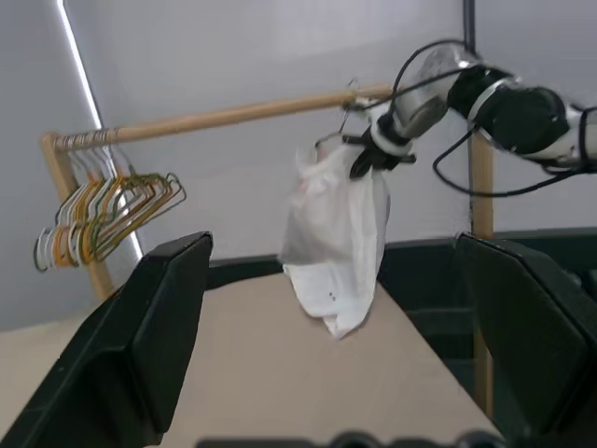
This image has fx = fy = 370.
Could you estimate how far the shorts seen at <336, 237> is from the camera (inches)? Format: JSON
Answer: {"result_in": 24.1}
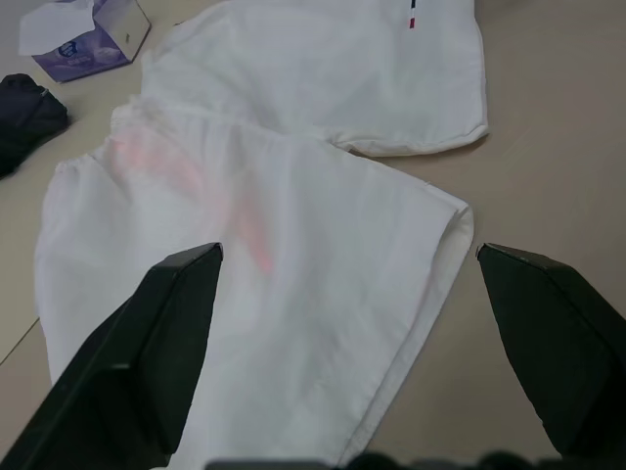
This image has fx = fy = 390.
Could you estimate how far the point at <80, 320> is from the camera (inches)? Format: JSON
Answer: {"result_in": 10.2}
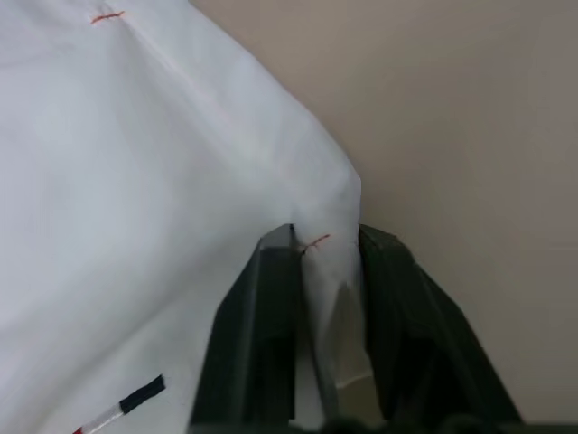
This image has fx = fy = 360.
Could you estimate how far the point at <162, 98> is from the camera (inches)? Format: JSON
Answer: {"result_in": 4.3}
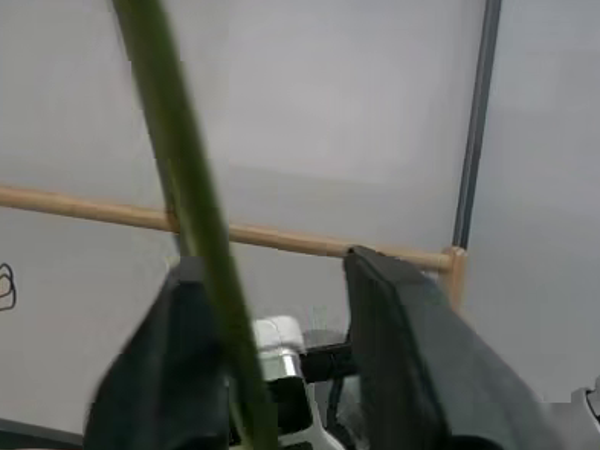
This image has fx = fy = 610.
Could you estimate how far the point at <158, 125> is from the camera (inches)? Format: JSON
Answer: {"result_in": 2.4}
